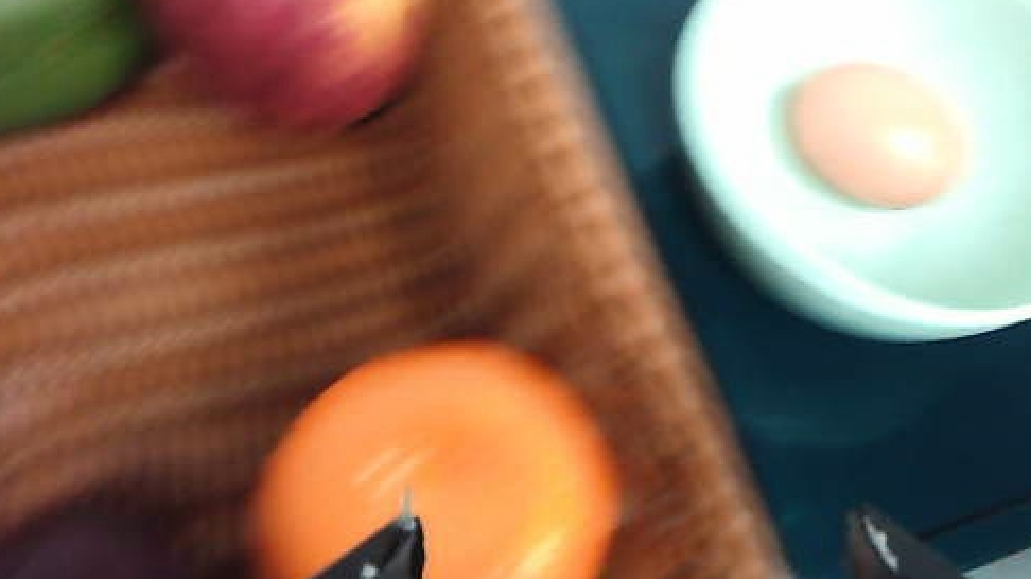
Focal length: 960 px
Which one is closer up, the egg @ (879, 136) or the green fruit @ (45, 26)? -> the green fruit
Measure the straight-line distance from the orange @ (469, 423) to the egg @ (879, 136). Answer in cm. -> 19.8 centimeters
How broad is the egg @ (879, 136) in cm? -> 6.0 centimeters
